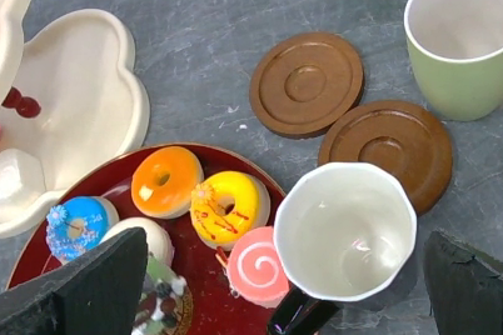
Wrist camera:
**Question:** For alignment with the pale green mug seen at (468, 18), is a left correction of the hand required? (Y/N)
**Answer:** N

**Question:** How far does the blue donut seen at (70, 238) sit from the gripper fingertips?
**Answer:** Around 353 mm to the blue donut seen at (70, 238).

